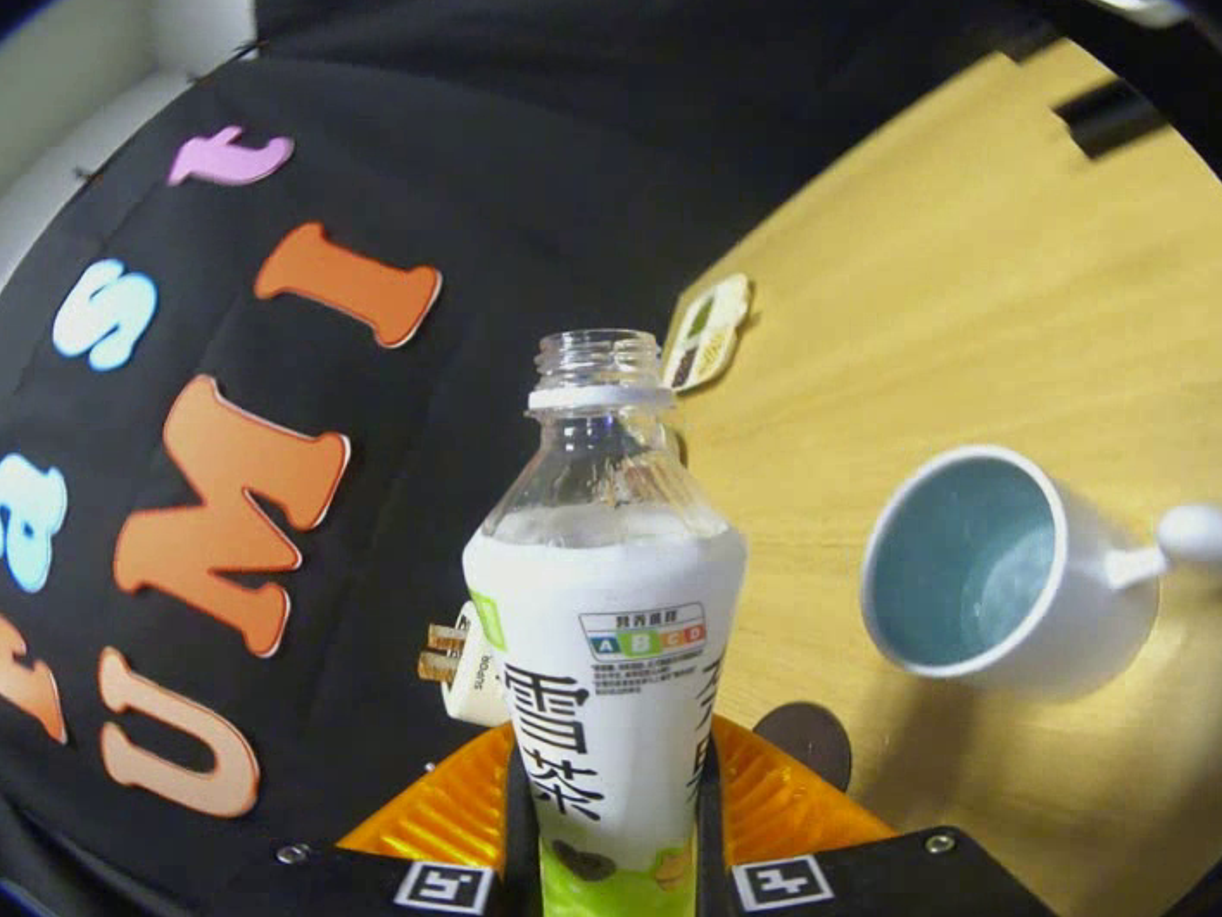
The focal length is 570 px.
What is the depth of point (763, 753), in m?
0.12
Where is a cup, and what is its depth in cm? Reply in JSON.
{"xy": [1026, 631], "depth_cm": 10.9}
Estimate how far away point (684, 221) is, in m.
0.97
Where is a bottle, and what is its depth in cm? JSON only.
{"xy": [604, 556], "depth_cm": 8.6}
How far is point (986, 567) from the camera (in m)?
0.17
